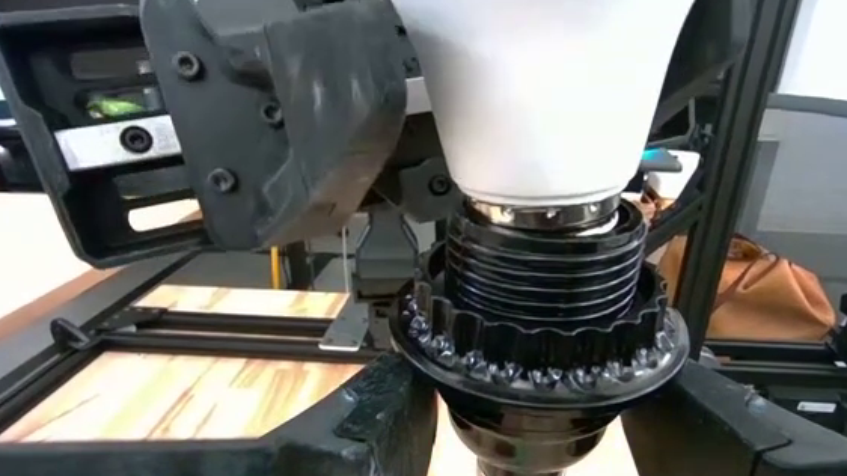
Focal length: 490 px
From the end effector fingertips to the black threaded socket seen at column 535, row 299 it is 3.7 cm.
